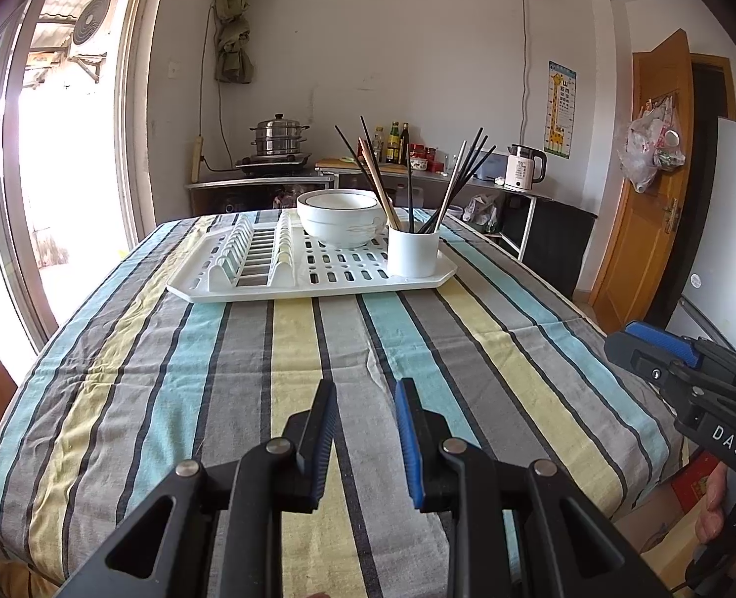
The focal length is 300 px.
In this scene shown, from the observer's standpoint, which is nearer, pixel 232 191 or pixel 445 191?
pixel 232 191

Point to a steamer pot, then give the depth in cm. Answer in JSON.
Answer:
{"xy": [278, 140], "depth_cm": 131.1}

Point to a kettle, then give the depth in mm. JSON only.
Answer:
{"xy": [525, 167], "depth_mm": 1258}

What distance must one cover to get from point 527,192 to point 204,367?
5.026ft

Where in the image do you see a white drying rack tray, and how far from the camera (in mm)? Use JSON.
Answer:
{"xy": [250, 286], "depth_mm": 352}

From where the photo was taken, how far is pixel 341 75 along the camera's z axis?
4.627ft

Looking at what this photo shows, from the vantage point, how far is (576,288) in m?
1.886

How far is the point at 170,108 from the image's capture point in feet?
3.060

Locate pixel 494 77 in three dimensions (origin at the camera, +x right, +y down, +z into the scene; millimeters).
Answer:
(775, -1366, 1383)

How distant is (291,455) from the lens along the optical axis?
0.244 feet

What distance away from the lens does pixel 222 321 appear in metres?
0.302

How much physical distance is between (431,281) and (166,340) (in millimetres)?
315

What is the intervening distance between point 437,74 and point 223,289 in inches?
70.49

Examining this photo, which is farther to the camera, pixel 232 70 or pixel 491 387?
pixel 232 70

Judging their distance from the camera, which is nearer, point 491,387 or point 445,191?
point 491,387

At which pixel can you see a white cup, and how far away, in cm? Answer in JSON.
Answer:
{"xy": [413, 254], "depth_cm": 38.0}

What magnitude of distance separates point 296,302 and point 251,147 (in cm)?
167.0

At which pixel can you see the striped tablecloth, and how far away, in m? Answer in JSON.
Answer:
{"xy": [320, 365], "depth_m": 0.259}

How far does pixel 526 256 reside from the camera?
1.772 m

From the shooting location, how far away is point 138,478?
135 mm

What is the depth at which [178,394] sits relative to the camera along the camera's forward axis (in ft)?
0.687

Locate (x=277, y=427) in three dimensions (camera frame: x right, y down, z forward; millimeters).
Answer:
(-65, 92, 198)
